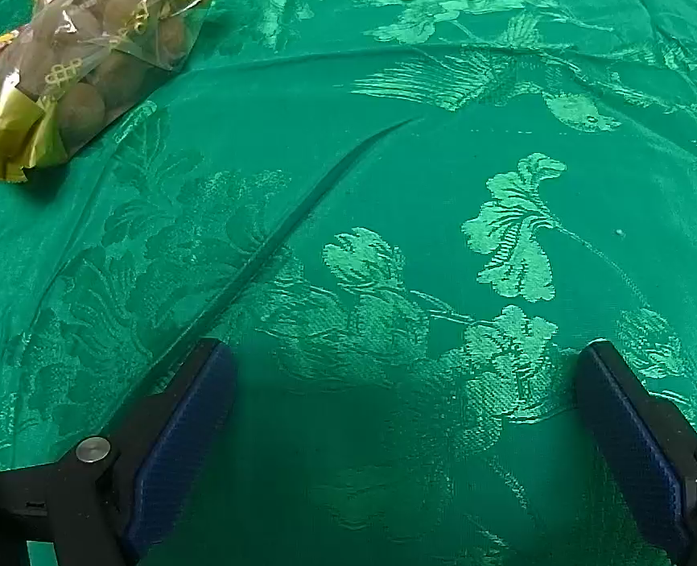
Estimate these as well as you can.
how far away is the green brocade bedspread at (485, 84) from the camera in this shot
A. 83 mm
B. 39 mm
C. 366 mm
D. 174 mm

D

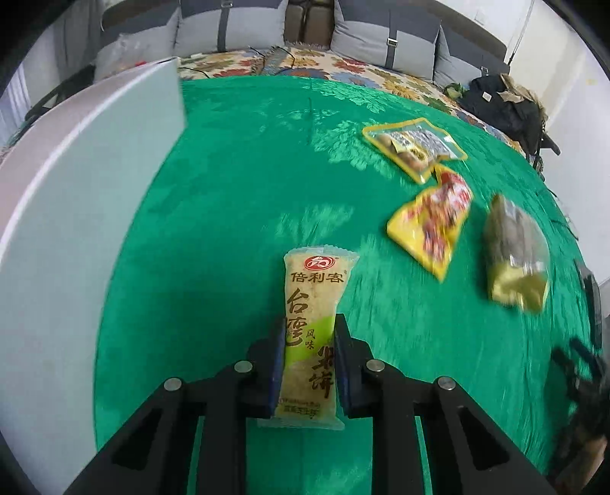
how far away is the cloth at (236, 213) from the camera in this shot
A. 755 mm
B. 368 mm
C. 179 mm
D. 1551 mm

C

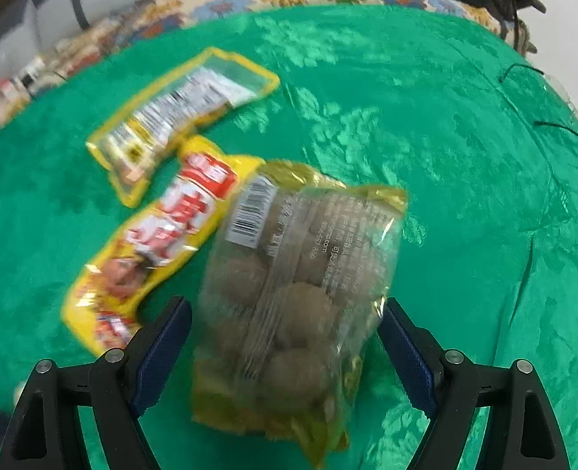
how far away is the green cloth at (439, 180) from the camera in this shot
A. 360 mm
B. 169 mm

B

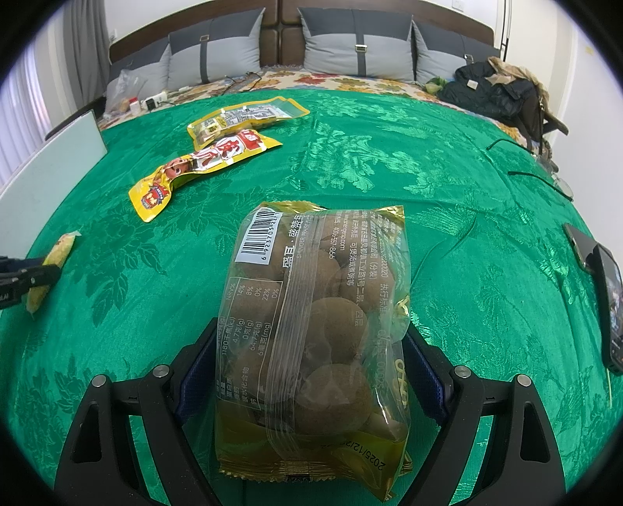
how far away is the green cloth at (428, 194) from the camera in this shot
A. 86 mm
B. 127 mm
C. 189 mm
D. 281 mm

C

